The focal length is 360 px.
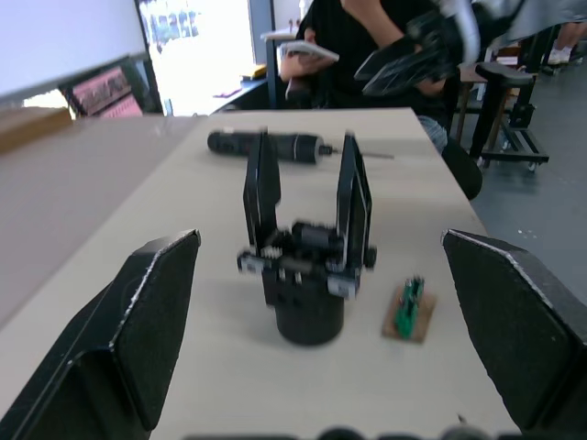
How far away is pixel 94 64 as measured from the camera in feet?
2.981

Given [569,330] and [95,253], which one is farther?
[95,253]

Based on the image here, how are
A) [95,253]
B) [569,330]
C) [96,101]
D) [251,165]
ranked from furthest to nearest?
[96,101], [95,253], [251,165], [569,330]

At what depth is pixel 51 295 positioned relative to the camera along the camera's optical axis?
0.290 meters

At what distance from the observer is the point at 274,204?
222mm

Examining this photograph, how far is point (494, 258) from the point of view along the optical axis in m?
0.077

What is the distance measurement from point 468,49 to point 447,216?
15.5cm

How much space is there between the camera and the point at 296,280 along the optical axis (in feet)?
0.672

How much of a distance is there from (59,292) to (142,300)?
0.926 feet

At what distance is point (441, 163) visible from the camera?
0.462 m

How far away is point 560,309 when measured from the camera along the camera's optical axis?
2.42 inches

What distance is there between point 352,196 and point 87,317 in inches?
5.61

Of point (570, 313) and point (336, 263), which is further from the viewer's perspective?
point (336, 263)

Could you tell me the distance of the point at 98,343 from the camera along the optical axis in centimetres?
5.7

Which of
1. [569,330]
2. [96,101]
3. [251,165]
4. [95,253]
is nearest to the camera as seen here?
[569,330]

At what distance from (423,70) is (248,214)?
23.2 centimetres

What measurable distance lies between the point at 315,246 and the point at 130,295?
0.166 meters

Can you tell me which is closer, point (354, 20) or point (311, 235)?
point (311, 235)

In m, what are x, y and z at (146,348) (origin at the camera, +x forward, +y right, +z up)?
(0.067, -0.027, -0.025)

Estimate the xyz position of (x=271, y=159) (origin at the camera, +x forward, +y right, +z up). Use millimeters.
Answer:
(205, -12, 32)

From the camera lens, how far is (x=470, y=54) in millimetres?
326

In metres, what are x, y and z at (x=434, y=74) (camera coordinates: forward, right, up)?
(0.336, 0.132, 0.132)
